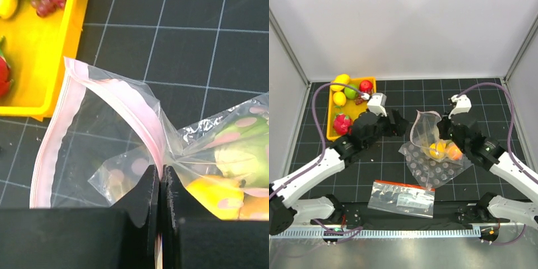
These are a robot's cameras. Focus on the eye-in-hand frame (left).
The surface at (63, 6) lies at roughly 0.490 m from the camera.
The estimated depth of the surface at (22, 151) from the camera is 0.489 m.
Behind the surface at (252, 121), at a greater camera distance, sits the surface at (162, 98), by 0.062 m.
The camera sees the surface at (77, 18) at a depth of 0.505 m.
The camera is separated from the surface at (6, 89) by 0.514 m.
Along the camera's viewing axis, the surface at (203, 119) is 0.396 m out.
